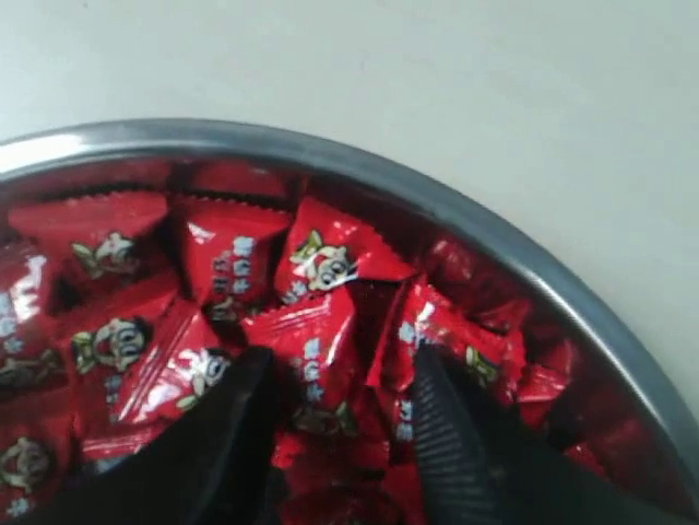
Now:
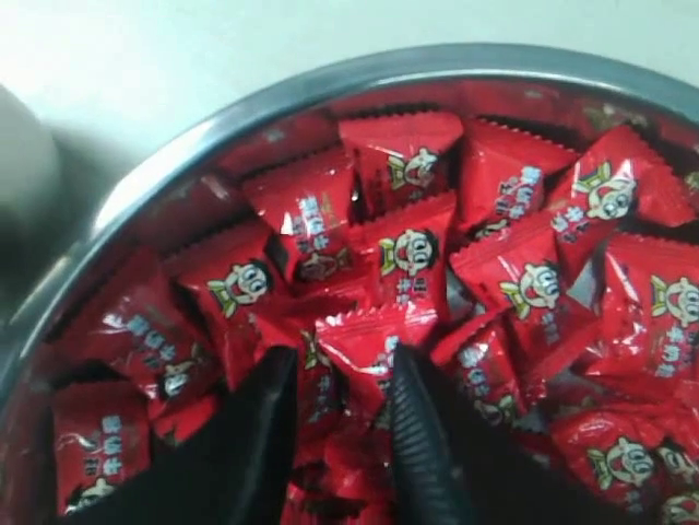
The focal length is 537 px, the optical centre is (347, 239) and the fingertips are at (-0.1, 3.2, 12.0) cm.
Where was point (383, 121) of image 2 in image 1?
[64, 206]
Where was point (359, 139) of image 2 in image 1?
[34, 228]
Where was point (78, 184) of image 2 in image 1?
out of view
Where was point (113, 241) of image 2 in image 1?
out of view
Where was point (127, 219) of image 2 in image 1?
out of view
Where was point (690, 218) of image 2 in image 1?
[411, 270]
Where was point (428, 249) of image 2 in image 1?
[139, 340]
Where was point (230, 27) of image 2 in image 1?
out of view
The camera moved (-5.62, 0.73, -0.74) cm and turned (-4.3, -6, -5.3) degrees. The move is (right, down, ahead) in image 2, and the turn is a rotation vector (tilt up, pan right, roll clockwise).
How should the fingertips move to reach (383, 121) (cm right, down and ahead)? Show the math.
Same point in image 1: (64, 206)
Lens distortion: small
Without the rotation = (64, 206) rotated by (4.3, 6, 5.3) degrees = (136, 145)
Disparity in x = 136 - 383 = -247 px
Pixels from centre = 136 - 347 = -211 px
Depth = (focal length · move right - pixels from centre · move ahead) / disparity = (537 · (-5.62) - (-211) · (-0.74)) / (-247) = (-3017.94 - 156.14) / (-247) = -3174.08 / (-247) = 12.9 cm
Right of the camera = (x - centre x) · depth / focal length = (383 - 347) · 12.9 / 537 = 0.9 cm
Down from the camera = (y - centre y) · depth / focal length = (121 - 239) · 12.9 / 537 = -2.8 cm
Offset = (right, down, depth) - fingertips = (0.9, -2.8, 12.9) - (-0.1, 3.2, 12.0) = (1.0, -6.0, 0.9) cm
Between the fingers? no
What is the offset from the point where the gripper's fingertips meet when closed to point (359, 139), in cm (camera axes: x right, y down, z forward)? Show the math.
Same point in image 1: (34, 228)
Lens distortion: small
Without the rotation = (34, 228) rotated by (4.3, 6, 5.3) degrees = (108, 164)
Disparity in x = 108 - 359 = -251 px
Pixels from centre = 108 - 347 = -239 px
Depth = (focal length · move right - pixels from centre · move ahead) / disparity = (537 · (-5.62) - (-239) · (-0.74)) / (-251) = (-3017.94 - 176.86) / (-251) = -3194.8 / (-251) = 12.7 cm
Right of the camera = (x - centre x) · depth / focal length = (359 - 347) · 12.7 / 537 = 0.3 cm
Down from the camera = (y - centre y) · depth / focal length = (139 - 239) · 12.7 / 537 = -2.4 cm
Offset = (right, down, depth) - fingertips = (0.3, -2.4, 12.7) - (-0.1, 3.2, 12.0) = (0.4, -5.6, 0.7) cm
Between the fingers? no
